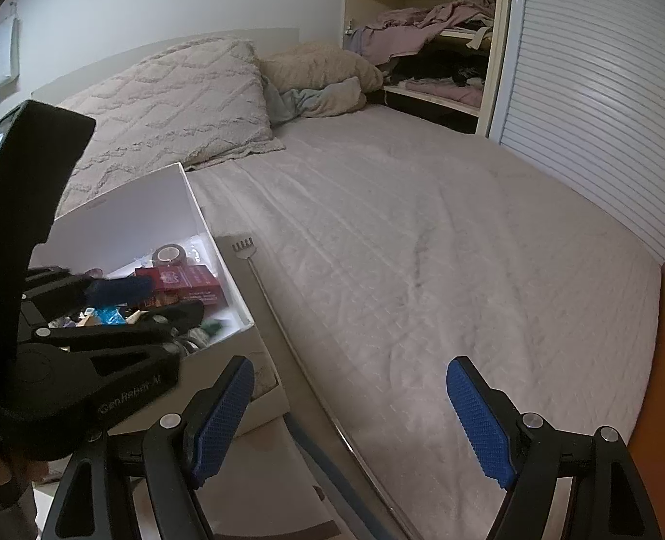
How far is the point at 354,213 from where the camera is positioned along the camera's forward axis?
0.467 m

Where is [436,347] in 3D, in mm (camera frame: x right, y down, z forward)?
(101, 76, 273)

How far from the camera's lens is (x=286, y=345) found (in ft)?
0.925

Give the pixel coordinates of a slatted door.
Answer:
(591, 94)

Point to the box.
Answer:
[186, 193]

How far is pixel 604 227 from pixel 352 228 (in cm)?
57.2

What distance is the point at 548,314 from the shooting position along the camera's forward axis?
0.292m

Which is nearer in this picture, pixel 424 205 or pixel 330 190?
pixel 424 205

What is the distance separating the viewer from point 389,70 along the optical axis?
40.69 inches

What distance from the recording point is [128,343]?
102 mm

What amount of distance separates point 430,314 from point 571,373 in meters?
0.178

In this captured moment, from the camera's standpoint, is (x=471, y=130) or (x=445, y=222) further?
(x=471, y=130)

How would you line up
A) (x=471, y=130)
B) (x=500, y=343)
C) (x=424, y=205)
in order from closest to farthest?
1. (x=500, y=343)
2. (x=424, y=205)
3. (x=471, y=130)

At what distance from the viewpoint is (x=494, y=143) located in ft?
2.404

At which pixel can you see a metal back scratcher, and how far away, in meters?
[287, 339], 0.285 meters

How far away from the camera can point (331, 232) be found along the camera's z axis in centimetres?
42.6

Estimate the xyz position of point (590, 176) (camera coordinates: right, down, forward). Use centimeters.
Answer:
(65.1, -25.1, 52.0)

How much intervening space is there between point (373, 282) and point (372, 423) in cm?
17.1

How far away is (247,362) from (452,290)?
0.929 feet

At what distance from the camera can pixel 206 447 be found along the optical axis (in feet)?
0.218
